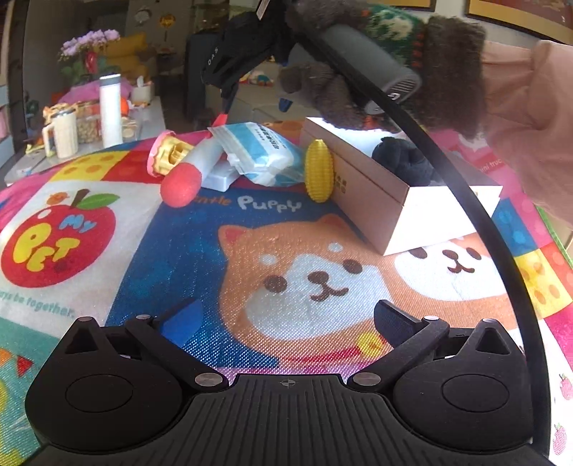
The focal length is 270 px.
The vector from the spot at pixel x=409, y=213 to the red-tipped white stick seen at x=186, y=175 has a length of 18.2 cm.
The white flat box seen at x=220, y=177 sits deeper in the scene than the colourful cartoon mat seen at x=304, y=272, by 6.4 cm.
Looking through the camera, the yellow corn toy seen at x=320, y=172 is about 26.5 cm away.
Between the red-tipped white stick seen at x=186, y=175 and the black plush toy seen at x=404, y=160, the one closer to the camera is the red-tipped white stick.
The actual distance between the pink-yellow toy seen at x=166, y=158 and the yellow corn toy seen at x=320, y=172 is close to 16.3 cm.
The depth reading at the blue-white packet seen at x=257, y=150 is 23.3 cm.
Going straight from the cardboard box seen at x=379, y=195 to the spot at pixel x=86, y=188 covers 31.1 cm.
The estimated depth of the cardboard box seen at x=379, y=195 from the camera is 21.6 cm.
